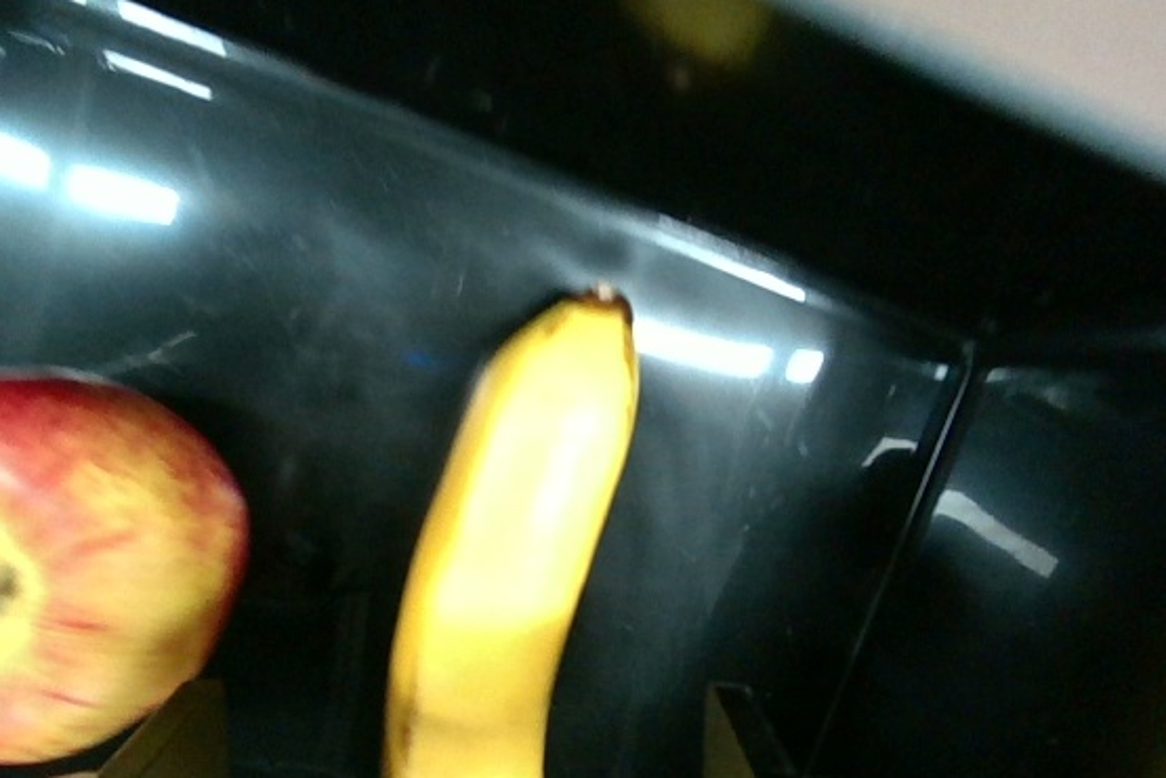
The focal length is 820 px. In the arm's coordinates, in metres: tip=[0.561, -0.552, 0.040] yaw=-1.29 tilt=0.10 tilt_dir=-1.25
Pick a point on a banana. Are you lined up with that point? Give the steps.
Banana: pixel (511, 604)
Going straight down, the gripper lands at: (466, 731)
Offset right in the image ≈ 0.009 m
Offset up in the image ≈ 0.027 m
Image right, in the arm's axes = (cos(yaw), sin(yaw)) = (cos(-1.29), sin(-1.29)) = (0.277, -0.961)
Image up, in the arm's axes = (-sin(yaw), cos(yaw)) = (0.961, 0.277)
Move = offset right × image right + offset up × image up = 0.009 × (0.277, -0.961) + 0.027 × (0.961, 0.277) = (0.028, -0.001) m
Target = tip + move = (0.561, -0.552) + (0.028, -0.001) = (0.589, -0.553) m
Distance to move = √(0.028² + (-0.001)²) = 0.028 m
Lined up (within 0.02 m)? 0.028 ≥ 0.02, so no
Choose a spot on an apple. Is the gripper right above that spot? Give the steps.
Apple: pixel (17, 566)
Going straight down, the gripper lands at: (466, 731)
Offset right in the image ≈ -0.075 m
Offset up in the image ≈ 0.042 m
Image right, in the arm's axes = (cos(yaw), sin(yaw)) = (cos(-1.29), sin(-1.29)) = (0.277, -0.961)
Image up, in the arm's axes = (-sin(yaw), cos(yaw)) = (0.961, 0.277)
Move = offset right × image right + offset up × image up = -0.075 × (0.277, -0.961) + 0.042 × (0.961, 0.277) = (0.020, 0.084) m
Target = tip + move = (0.561, -0.552) + (0.020, 0.084) = (0.581, -0.468) m
Distance to move = √(0.020² + 0.084²) = 0.086 m
Lined up (within 0.02 m)? 0.086 ≥ 0.02, so no
